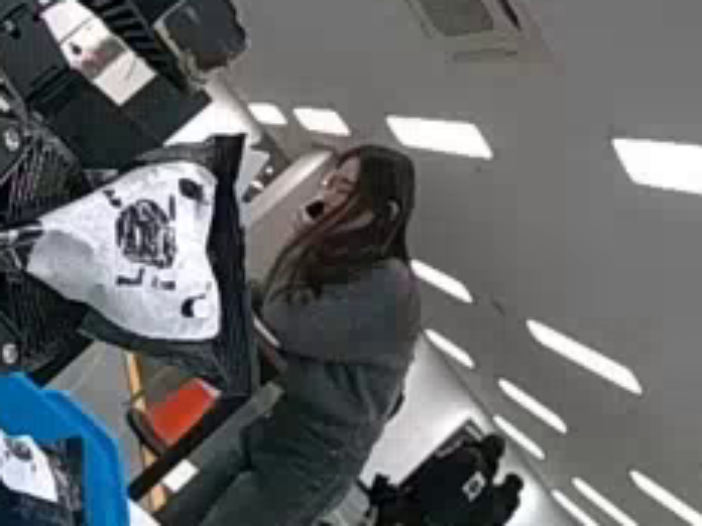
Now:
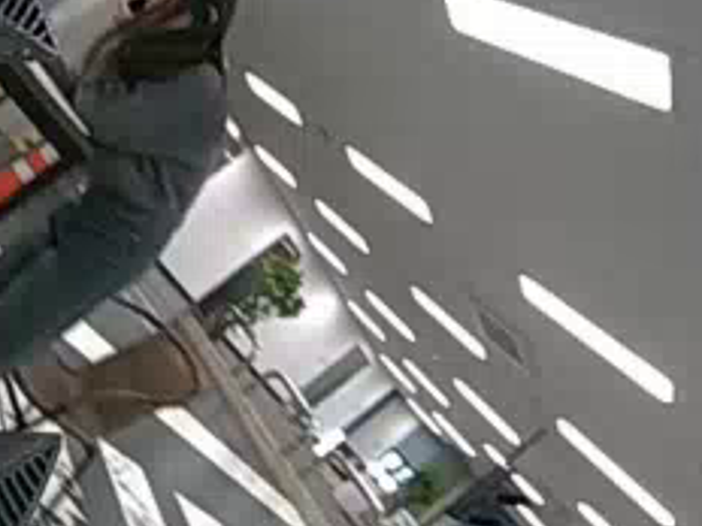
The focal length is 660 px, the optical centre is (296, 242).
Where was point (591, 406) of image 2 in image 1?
out of view
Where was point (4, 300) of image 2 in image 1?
out of view
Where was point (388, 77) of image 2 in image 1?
[565, 242]
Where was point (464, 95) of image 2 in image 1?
[659, 250]
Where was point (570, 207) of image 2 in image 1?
out of view
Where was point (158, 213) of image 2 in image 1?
[357, 425]
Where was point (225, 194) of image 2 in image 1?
hidden
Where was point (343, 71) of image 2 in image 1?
[512, 243]
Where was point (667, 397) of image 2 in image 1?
out of view
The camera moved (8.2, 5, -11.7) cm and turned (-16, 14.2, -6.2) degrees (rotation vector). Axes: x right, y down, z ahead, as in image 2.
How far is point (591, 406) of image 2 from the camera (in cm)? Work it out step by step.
Same point in image 1: out of view, so can't triangulate
Depth by eye ≈ 503.6 cm
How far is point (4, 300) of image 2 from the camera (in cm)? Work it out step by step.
Same point in image 1: out of view, so can't triangulate
Depth by eye ≈ 163.7 cm
